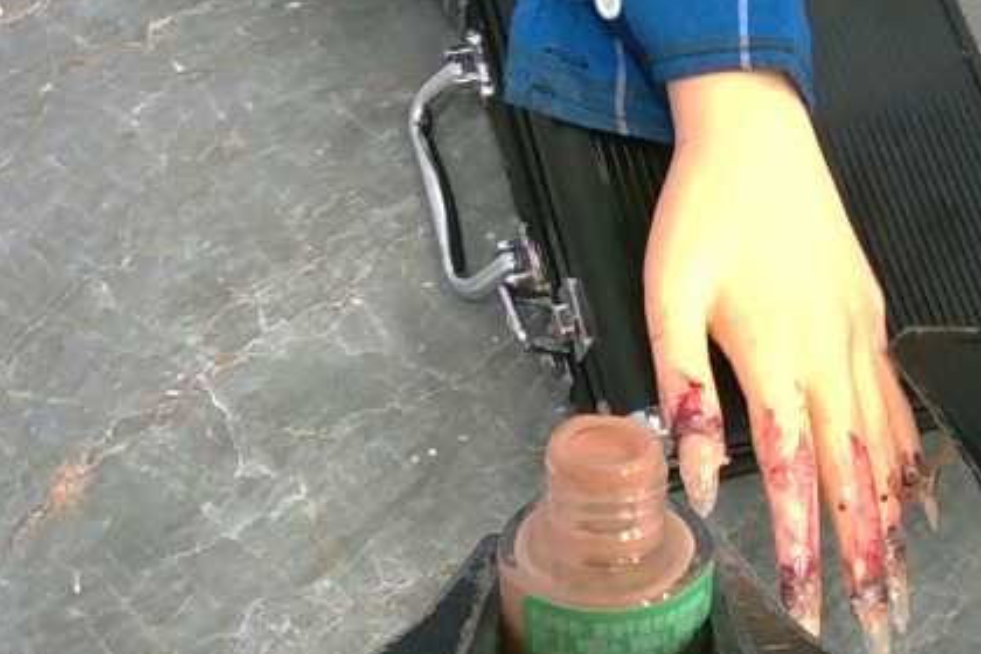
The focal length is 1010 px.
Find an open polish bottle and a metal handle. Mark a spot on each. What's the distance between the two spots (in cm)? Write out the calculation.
Open polish bottle: at (608, 641), depth: about 10.9 cm
Metal handle: at (440, 185), depth: about 42.9 cm
Offset across the image: about 14.8 cm
Depth offset = 42.9 - 10.9 = 32.0 cm
Total distance = sqrt(offset across the image^2 + depth offset^2) = sqrt(14.8^2 + 32.0^2) = 35.3 cm
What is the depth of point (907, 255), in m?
0.39
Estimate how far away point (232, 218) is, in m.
0.42
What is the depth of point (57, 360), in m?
0.39
